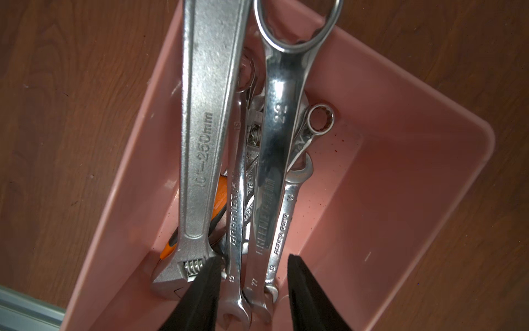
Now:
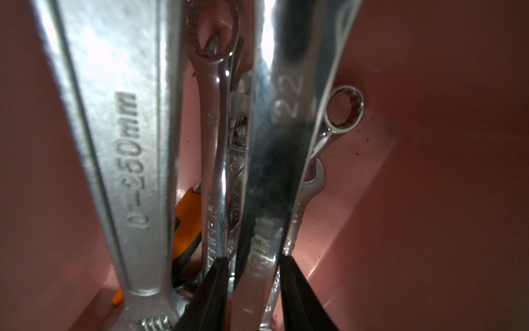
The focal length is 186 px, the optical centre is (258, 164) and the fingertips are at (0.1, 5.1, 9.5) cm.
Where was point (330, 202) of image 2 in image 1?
[317, 186]
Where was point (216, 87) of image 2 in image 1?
[238, 107]
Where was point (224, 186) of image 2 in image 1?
[242, 169]
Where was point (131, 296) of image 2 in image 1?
[184, 239]
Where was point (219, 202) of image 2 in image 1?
[239, 180]
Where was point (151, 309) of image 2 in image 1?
[194, 252]
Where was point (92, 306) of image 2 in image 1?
[142, 264]
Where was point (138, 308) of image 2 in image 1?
[186, 250]
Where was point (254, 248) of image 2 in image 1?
[263, 200]
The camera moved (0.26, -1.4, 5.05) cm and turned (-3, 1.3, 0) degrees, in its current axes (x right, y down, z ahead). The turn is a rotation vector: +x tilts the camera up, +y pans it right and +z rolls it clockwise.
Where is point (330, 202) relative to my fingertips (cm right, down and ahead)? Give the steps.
Same point in image 1: (317, 186)
Lens distortion: small
With the camera's turn undone = (317, 186) rotated by (3, -1.3, 0) degrees = (312, 176)
Shift in y = 176 − 202 = -26 px
Pixels from centre = 176 − 164 = 12 px
Depth = (focal length × move down − pixels from centre × move ahead) / shift = (186 × (-1.4) − 12 × 5.05) / (-26) = (-260.4 − 60.6) / (-26) = -321 / (-26) = 12.3 cm
Right of the camera = (x − centre x) × depth / focal length = (330 − 258) × 12.3 / 186 = 4.8 cm
Down from the camera = (y − centre y) × depth / focal length = (202 − 164) × 12.3 / 186 = 2.5 cm
Offset = (right, down, depth) − fingertips = (4.8, 2.5, 12.3) − (0.1, 5.1, 9.5) = (4.7, -2.6, 2.8) cm
If I closed now, would that point be between the fingertips? no
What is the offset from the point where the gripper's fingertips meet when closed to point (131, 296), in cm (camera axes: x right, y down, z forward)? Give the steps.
Same point in image 1: (184, 239)
Lens distortion: small
With the camera's turn undone = (184, 239) rotated by (3, -1.3, 0) degrees = (181, 229)
Shift in y = 229 − 296 = -67 px
Pixels from centre = 229 − 164 = 65 px
Depth = (focal length × move down − pixels from centre × move ahead) / shift = (186 × (-1.4) − 65 × 5.05) / (-67) = (-260.4 − 328.25) / (-67) = -588.65 / (-67) = 8.8 cm
Right of the camera ≈ -6.1 cm
Down from the camera ≈ 5.9 cm
Offset = (right, down, depth) − fingertips = (-6.1, 5.9, 8.8) − (0.1, 5.1, 9.5) = (-6.2, 0.8, -0.7) cm
If I closed now, would that point be between the fingertips? no
